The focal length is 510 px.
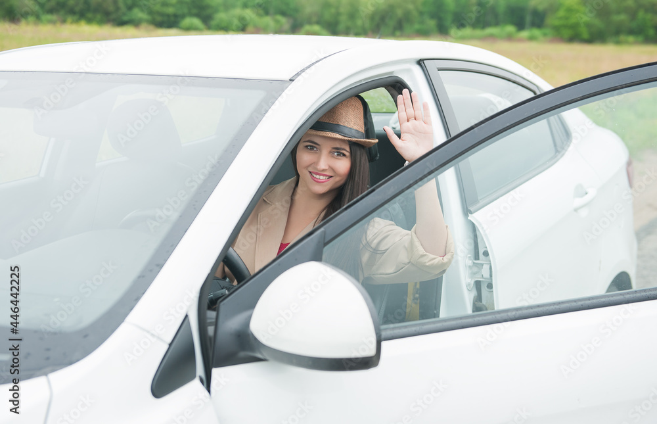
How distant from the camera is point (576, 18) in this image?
90.6 ft

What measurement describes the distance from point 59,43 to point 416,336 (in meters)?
1.57

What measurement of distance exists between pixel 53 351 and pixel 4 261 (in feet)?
1.26

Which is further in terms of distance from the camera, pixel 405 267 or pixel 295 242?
pixel 405 267

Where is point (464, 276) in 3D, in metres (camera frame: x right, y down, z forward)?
(0.35, 0.17, 1.33)

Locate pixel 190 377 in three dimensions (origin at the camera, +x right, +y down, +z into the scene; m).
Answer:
(-0.26, 0.31, 0.95)

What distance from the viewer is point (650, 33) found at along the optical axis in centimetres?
2752

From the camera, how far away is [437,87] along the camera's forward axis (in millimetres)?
1765

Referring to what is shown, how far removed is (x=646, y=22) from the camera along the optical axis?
2680cm

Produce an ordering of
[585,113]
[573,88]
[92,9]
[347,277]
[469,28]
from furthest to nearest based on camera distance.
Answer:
[469,28]
[92,9]
[585,113]
[573,88]
[347,277]

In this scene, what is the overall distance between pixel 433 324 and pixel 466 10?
27.9m

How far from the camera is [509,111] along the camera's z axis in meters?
1.17

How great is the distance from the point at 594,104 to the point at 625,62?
62.9ft

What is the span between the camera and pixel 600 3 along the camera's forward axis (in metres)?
25.4

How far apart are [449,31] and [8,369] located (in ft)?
88.4

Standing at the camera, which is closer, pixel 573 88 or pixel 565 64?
pixel 573 88

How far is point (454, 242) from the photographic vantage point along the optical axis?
1384mm

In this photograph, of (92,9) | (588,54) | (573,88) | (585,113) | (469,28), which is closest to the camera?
(573,88)

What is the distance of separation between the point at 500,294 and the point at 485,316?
155 millimetres

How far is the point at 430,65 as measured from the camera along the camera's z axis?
1761 mm

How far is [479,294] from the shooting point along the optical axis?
1.31 m

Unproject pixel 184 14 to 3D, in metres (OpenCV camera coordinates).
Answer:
(-5.82, -7.99, 20.84)

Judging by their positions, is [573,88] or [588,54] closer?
[573,88]
